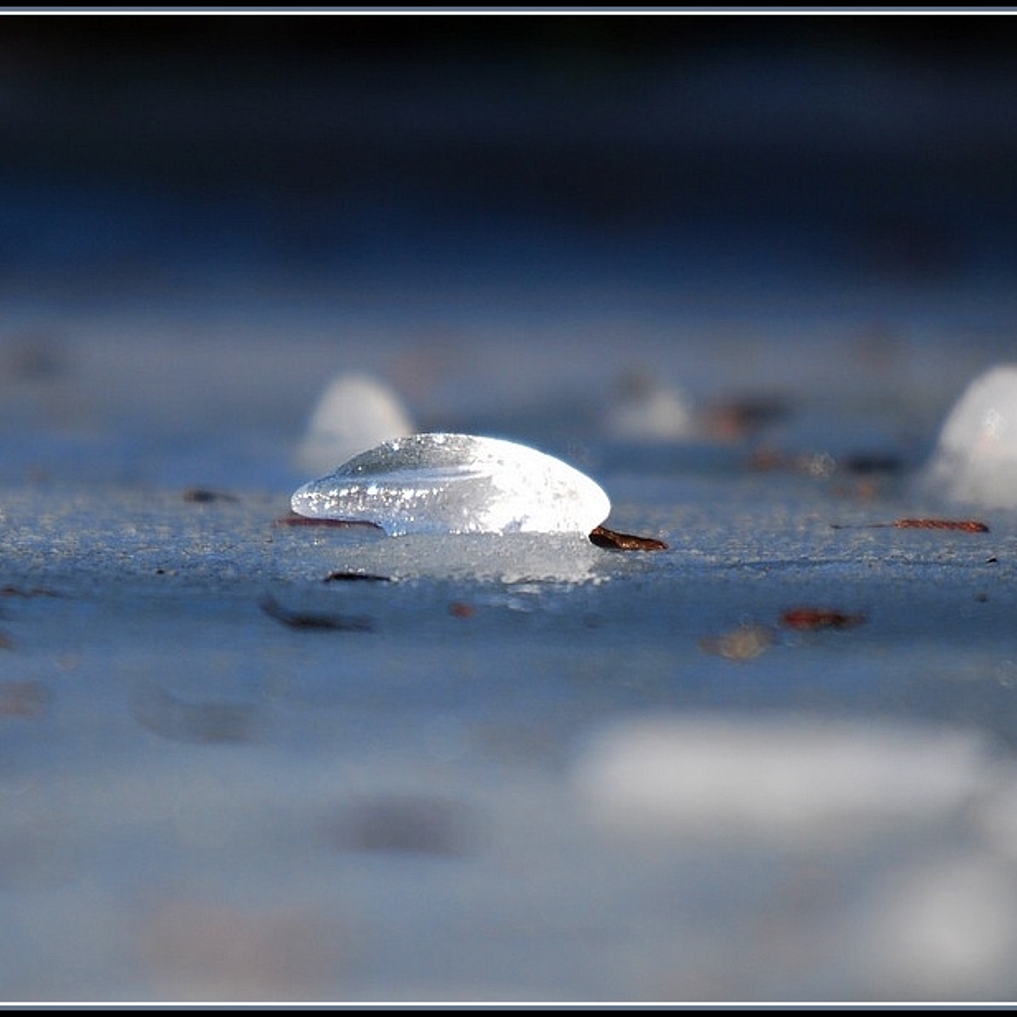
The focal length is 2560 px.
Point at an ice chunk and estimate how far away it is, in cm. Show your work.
Position in the image: (773, 777)
Endpoints: (574, 780), (983, 773)
Size in pixels = √((983 − 574)² + (780 − 773)²) = 409 px
Physical size ≈ 4.9 cm
Depth = focal length × physical size / size in pixels = 2560 × 4.9 / 409 = 30.7 cm
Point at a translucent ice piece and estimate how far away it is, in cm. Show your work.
Position in the image: (455, 490)
Endpoints: (300, 487), (604, 493)
Size in pixels = √((604 − 300)² + (493 − 487)²) = 304 px
Physical size ≈ 4.9 cm
Depth = focal length × physical size / size in pixels = 2560 × 4.9 / 304 = 41.3 cm
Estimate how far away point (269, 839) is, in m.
0.29
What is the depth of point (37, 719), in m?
0.32
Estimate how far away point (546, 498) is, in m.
0.41
